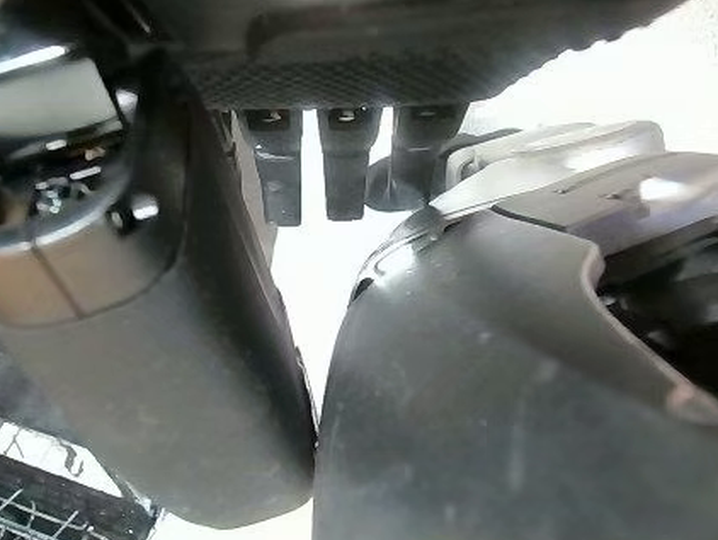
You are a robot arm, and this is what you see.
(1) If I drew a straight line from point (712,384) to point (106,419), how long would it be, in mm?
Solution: That's roughly 80 millimetres.
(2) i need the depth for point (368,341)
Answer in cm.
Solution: 8.7 centimetres, roughly.
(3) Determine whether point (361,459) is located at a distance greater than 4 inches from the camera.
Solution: no
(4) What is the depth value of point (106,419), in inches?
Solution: Looks like 2.7 inches.
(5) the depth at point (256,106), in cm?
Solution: Maybe 8.3 centimetres.
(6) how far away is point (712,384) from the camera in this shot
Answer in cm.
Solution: Around 6.8 centimetres.
